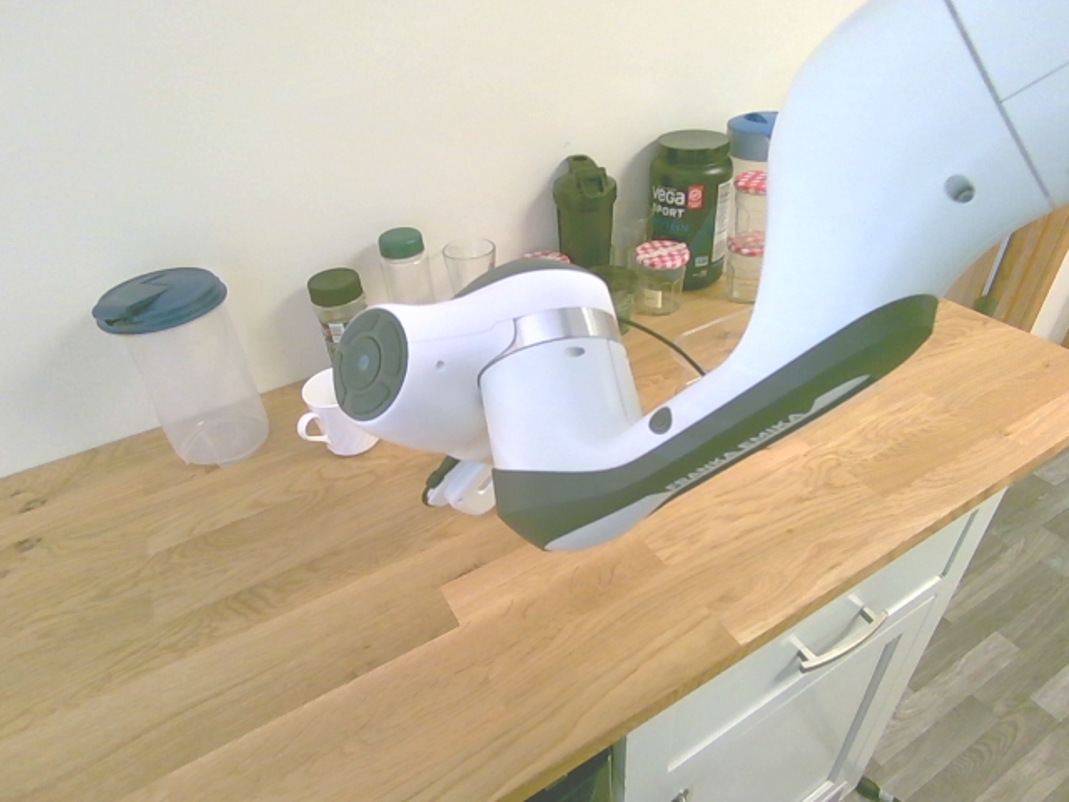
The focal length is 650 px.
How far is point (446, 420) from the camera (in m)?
0.410
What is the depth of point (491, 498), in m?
0.603
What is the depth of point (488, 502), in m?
0.604
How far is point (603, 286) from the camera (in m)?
0.414
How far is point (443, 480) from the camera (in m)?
0.547
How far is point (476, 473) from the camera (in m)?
0.551
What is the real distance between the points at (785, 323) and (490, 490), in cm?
36.4
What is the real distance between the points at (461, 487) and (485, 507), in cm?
6.2
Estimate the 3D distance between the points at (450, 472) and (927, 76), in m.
0.417
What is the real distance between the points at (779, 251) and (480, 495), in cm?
37.4
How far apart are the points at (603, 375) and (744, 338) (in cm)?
10.3
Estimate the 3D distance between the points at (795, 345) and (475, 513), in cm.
38.8
